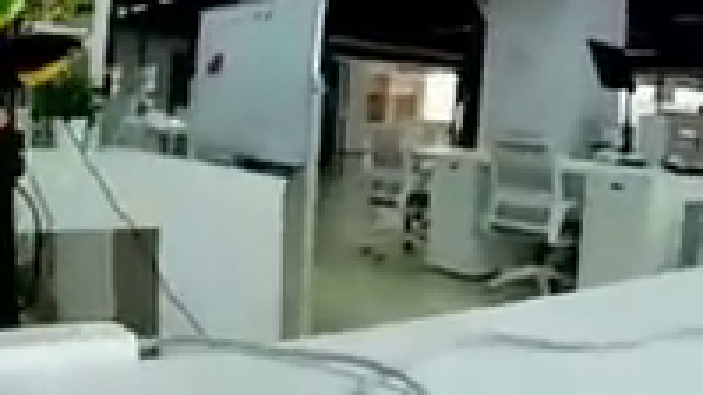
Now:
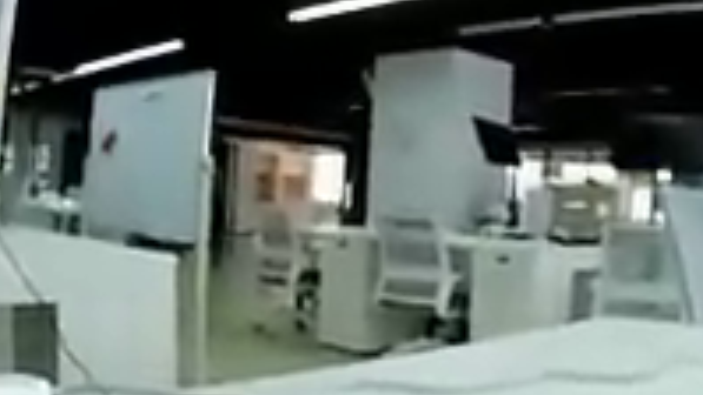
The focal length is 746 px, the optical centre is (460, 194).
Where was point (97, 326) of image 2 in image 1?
[196, 259]
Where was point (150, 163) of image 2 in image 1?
[258, 84]
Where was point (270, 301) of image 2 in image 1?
[378, 223]
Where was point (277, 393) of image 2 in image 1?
[389, 347]
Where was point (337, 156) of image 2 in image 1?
[449, 77]
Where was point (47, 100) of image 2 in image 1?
[154, 21]
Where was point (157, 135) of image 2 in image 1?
[265, 56]
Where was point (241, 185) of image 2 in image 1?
[352, 104]
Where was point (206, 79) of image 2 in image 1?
out of view
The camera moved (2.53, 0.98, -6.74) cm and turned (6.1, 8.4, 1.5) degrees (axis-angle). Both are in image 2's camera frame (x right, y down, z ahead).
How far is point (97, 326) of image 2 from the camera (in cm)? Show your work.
Match in image 1: (196, 259)
Lens distortion: too large to triangulate
Depth ~ 189.2 cm
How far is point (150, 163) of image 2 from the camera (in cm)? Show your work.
Match in image 1: (258, 84)
Lens distortion: too large to triangulate
Depth ~ 258.3 cm
